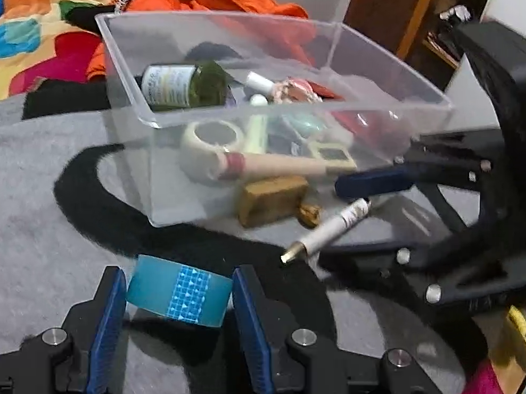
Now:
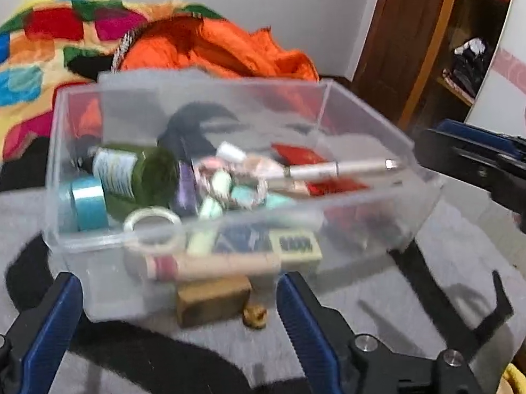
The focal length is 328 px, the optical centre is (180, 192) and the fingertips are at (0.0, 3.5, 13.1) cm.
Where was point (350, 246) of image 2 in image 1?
[377, 162]
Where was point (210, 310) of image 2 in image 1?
[269, 210]
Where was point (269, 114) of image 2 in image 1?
[273, 59]
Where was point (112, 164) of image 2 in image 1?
[166, 76]
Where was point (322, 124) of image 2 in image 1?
[332, 61]
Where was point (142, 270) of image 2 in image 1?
[212, 167]
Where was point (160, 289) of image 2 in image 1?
[219, 193]
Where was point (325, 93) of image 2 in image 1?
[336, 31]
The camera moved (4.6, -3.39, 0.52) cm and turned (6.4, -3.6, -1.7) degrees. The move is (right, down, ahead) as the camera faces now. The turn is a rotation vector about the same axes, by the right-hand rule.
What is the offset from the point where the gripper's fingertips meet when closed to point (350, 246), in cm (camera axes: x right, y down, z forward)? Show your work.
Match in image 1: (377, 162)
Lens distortion: too large to triangulate
Estimated depth ≈ 18.9 cm
Right of the camera ≈ 10.9 cm
Down from the camera ≈ 3.5 cm
From the fingertips = (right, down, depth) - fingertips = (10.9, 3.5, 18.9) - (0.0, 3.5, 13.1) = (10.9, 0.0, 5.8) cm
Would the fingertips close on that exact spot? no
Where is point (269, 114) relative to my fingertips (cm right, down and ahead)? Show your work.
Match in image 1: (273, 59)
Lens distortion: too large to triangulate
Estimated depth ≈ 29.4 cm
Right of the camera ≈ 8.3 cm
Down from the camera ≈ -7.4 cm
From the fingertips = (right, down, depth) - fingertips = (8.3, -7.4, 29.4) - (0.0, 3.5, 13.1) = (8.3, -10.9, 16.3) cm
Would the fingertips close on that exact spot? no
